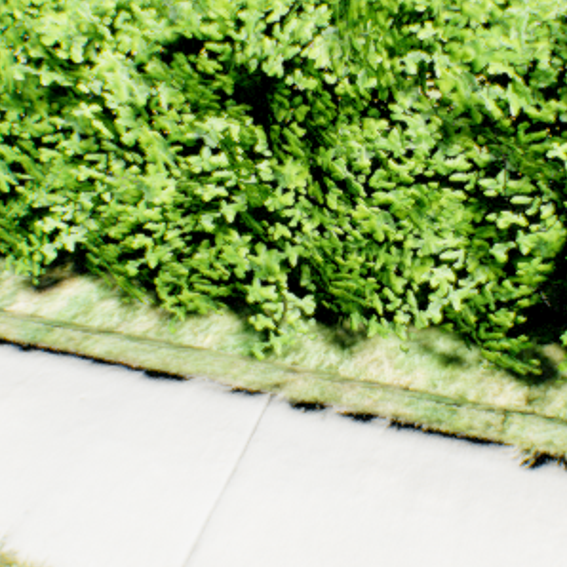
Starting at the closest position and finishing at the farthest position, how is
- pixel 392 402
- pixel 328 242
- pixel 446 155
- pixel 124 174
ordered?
1. pixel 446 155
2. pixel 328 242
3. pixel 392 402
4. pixel 124 174

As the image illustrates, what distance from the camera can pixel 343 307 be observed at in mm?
3642

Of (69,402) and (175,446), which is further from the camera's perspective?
(69,402)

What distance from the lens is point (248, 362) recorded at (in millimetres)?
3909

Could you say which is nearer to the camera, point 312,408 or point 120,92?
point 120,92

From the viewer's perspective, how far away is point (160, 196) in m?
3.63

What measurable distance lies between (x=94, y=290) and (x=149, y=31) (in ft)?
7.52

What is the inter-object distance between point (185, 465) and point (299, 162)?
5.56 ft

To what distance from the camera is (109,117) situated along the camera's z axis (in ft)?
11.7

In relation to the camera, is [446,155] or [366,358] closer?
[446,155]

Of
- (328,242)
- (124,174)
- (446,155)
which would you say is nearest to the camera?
(446,155)

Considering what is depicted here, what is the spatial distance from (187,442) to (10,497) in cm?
86

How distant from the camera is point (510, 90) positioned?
243cm

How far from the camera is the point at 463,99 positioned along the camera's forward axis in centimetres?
252

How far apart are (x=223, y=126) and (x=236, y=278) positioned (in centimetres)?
107

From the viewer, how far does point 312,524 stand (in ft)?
9.82

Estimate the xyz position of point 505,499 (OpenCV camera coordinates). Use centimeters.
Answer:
(106, 100, 293)

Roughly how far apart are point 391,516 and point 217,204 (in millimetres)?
1911

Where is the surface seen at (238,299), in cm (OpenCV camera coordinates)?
(-30, 8, 453)

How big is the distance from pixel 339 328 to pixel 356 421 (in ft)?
2.85

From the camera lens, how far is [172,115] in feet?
11.0

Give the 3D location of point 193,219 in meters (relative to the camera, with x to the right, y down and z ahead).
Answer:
(-0.53, -0.42, 3.81)

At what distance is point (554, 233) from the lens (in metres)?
2.85
